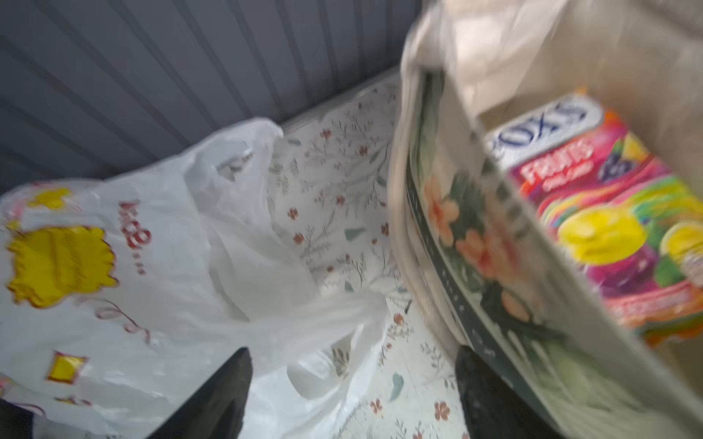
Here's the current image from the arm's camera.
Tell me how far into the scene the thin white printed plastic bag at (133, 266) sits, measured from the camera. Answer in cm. Roughly 23.4 cm.
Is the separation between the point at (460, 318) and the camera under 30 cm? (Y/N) Y
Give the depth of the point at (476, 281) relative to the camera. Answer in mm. 145 mm from the camera.
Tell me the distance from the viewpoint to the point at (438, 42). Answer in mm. The depth is 102 mm.
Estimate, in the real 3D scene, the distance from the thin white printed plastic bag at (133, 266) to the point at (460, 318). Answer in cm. It comes to 29.3 cm.
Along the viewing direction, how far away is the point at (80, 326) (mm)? 188 mm.
